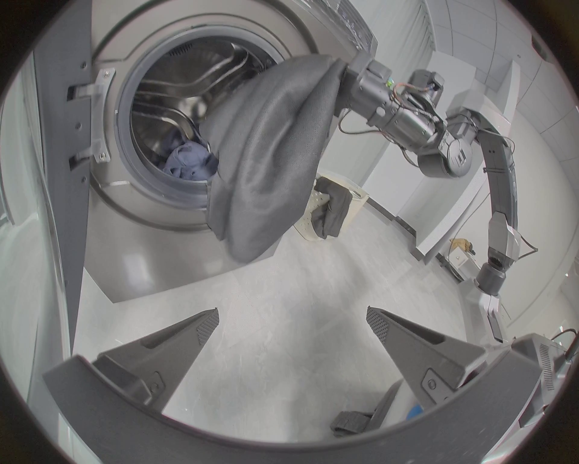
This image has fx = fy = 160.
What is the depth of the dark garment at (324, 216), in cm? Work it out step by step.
Actual size ~ 26.6 cm
Endpoints: (318, 236), (337, 183)
Size in pixels = sqrt((337 - 318)**2 + (236 - 183)**2) = 56 px
Depth = focal length * actual size / size in pixels = 160 * 26.6 / 56 = 76.0 cm
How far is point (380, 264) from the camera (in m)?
1.017
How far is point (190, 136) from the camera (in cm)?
39.9
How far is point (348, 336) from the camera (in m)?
0.504
